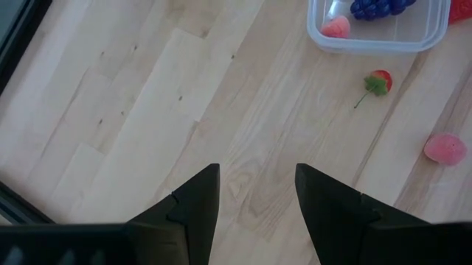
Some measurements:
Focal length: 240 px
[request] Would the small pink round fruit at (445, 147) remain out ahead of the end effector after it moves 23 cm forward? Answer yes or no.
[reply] no
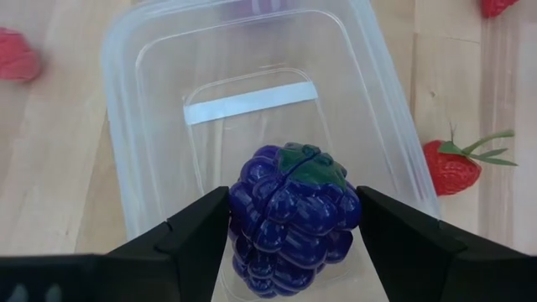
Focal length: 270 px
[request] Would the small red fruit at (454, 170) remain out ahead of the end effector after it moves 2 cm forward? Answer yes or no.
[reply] yes
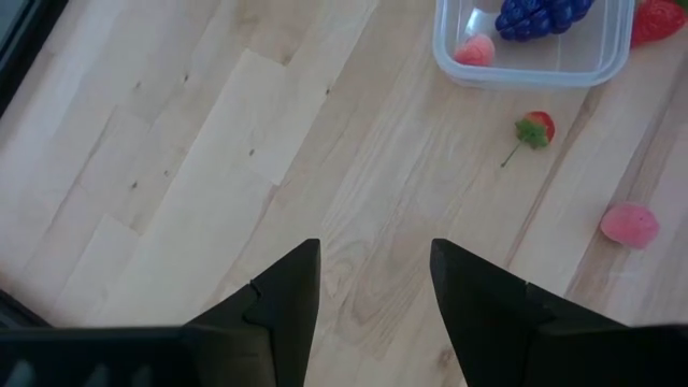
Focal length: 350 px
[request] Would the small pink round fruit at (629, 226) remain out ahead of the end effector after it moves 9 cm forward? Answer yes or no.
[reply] yes
